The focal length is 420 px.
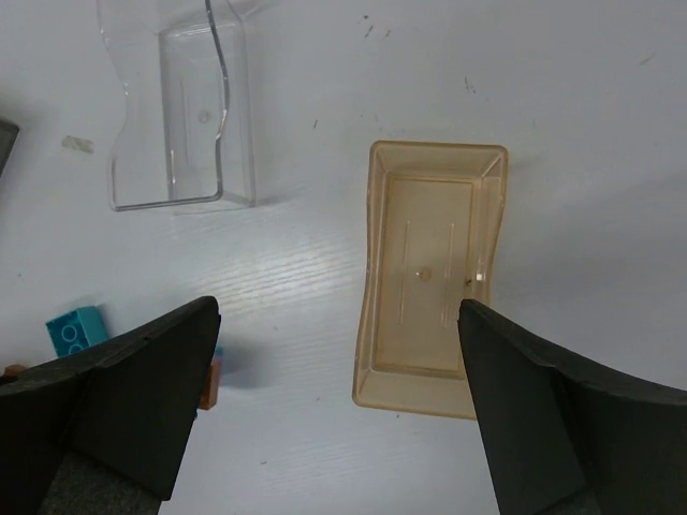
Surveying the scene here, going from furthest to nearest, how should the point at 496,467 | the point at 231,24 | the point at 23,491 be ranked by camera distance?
the point at 231,24
the point at 496,467
the point at 23,491

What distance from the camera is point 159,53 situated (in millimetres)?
340

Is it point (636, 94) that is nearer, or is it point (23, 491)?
point (23, 491)

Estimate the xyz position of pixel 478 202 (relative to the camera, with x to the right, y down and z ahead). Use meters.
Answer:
(0.090, -0.038, 0.302)

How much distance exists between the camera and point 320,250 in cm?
32.0

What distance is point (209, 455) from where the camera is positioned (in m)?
0.33

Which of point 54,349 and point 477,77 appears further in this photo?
point 54,349

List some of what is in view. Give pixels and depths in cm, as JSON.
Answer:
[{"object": "tan container", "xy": [421, 290], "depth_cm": 30.8}]

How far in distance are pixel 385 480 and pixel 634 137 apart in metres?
0.30

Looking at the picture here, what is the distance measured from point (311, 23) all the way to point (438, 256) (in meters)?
0.20

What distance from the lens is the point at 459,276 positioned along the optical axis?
11.98 inches

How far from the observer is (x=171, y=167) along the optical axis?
0.34m

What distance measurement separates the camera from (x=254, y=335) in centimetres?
32.6

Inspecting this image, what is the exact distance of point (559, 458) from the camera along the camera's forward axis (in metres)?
0.08

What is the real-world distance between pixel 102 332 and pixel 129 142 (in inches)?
6.15

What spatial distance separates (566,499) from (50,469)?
90 millimetres

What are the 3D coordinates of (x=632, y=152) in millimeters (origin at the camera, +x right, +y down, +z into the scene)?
(195, -71, 291)

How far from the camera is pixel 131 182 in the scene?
0.34 metres
